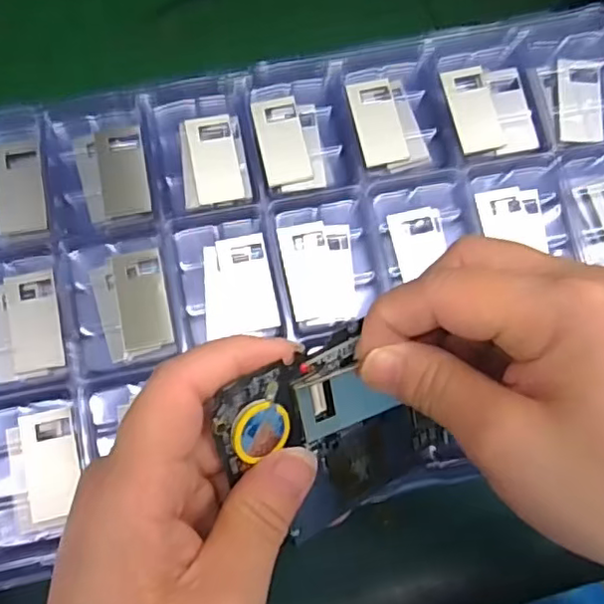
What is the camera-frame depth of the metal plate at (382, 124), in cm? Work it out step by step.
Edges: (366, 80), (389, 167)
True size parallel to the image plane: about 4.3 cm
Apparent size = sqrt((389 - 366)^2 + (167 - 80)^2) = 90 px
Focal length: about 620 px
Distance = focal length * true size / apparent size = 620 * 4.3 / 90 = 29.6 cm
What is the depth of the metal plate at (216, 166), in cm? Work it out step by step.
Edges: (216, 115), (216, 206)
True size parallel to the image plane: about 4.2 cm
Apparent size = 206 - 115 = 91 px
Distance = focal length * true size / apparent size = 620 * 4.2 / 91 = 28.6 cm
